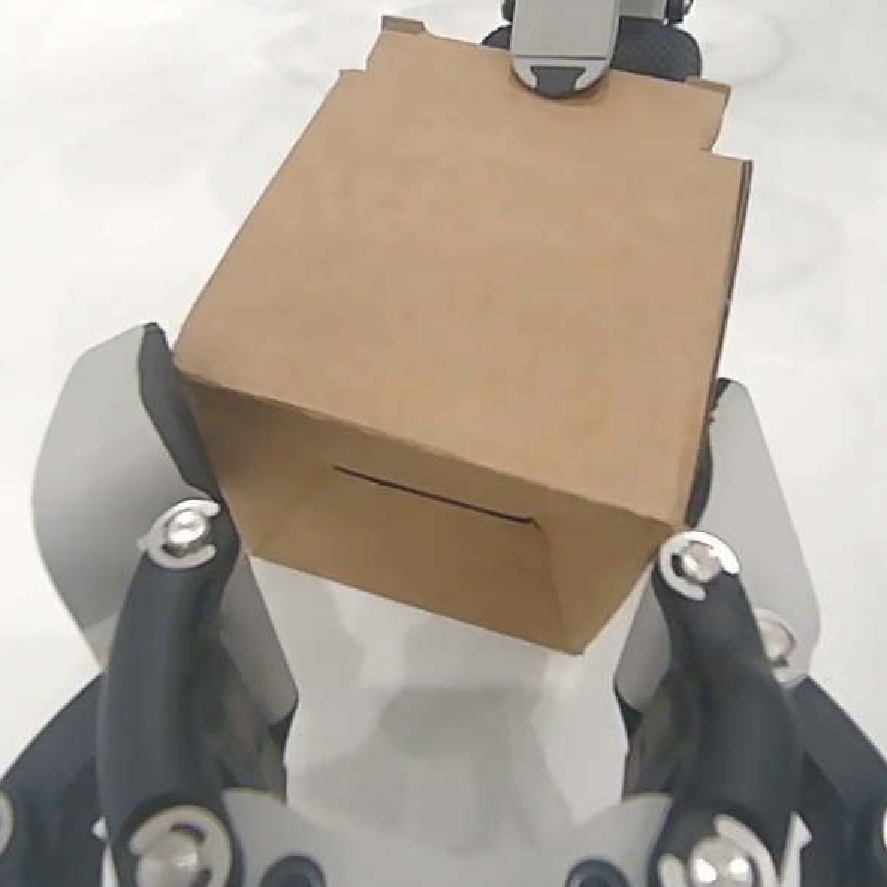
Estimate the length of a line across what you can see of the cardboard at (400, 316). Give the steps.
Physical span ≈ 8.1 cm
Edge pixels: (212, 276), (711, 383)
Apparent span = √((711 - 212)² + (383 - 276)²) = 510 px
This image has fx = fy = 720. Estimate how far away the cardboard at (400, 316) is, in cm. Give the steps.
Depth = focal length · physical span / apparent span = 720 · 8.1 / 510 = 11.4 cm
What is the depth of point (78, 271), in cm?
21.8
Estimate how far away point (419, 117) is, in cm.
13.9
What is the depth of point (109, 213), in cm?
23.1
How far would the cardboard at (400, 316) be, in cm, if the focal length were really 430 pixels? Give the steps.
Depth = focal length · physical span / apparent span = 430 · 8.1 / 510 = 6.8 cm
